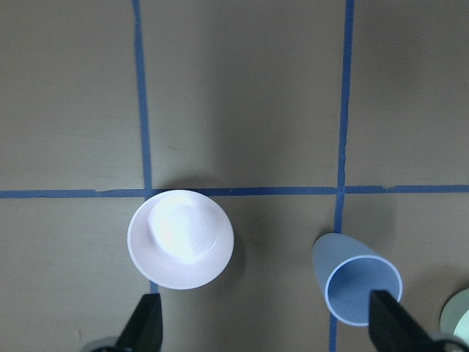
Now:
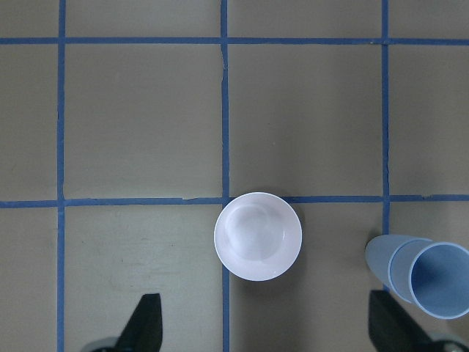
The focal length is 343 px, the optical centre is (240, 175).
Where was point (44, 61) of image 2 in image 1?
out of view
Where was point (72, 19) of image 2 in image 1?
out of view
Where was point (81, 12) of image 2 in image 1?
out of view
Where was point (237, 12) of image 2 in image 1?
out of view
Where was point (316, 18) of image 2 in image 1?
out of view
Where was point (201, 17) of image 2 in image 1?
out of view
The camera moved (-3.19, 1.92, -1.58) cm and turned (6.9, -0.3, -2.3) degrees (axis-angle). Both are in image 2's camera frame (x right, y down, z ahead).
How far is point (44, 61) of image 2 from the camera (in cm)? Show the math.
Same point in image 1: out of view, so can't triangulate
Depth by eye ≈ 49.1 cm
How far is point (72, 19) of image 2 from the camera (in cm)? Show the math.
Same point in image 1: out of view, so can't triangulate
Depth by eye ≈ 49.0 cm
